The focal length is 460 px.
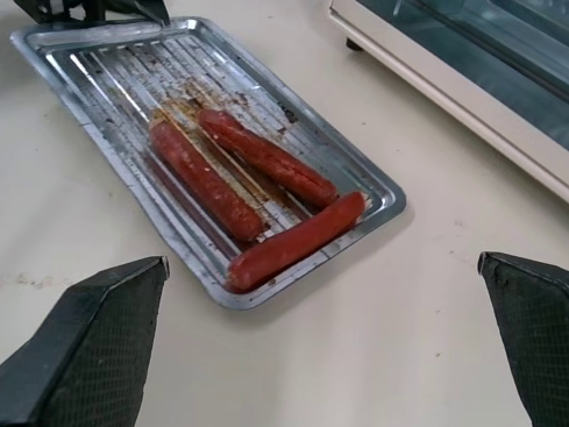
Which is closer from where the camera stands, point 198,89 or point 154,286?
point 154,286

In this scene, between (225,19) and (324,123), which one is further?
(225,19)

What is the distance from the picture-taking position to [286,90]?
0.34 meters

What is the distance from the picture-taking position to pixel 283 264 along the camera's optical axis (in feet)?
0.73

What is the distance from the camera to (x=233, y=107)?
0.33m

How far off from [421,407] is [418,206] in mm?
140

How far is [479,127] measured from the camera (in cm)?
33.9

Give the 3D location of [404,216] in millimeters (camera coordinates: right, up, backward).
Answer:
(78, -2, -297)

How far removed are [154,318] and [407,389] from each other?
0.15 m

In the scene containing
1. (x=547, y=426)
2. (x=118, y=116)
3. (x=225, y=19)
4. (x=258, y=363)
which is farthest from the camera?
(x=225, y=19)

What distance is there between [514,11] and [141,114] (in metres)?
0.33

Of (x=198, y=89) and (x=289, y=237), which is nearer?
(x=289, y=237)

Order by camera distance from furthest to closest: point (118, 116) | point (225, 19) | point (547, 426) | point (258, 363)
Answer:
point (225, 19), point (118, 116), point (258, 363), point (547, 426)

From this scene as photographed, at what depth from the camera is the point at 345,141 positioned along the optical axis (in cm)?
31.1

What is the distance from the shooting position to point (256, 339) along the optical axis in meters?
0.22

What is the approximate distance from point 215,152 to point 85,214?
0.09m

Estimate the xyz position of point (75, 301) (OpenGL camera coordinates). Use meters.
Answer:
(-0.034, -0.014, -0.074)

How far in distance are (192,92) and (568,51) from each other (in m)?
0.30

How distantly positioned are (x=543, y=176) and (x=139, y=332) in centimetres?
30.8

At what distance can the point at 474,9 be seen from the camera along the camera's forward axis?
40.5 centimetres

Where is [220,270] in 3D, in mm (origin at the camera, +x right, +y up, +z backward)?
(-31, -28, -226)

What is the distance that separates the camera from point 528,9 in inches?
15.45

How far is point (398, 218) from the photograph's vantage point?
295 mm
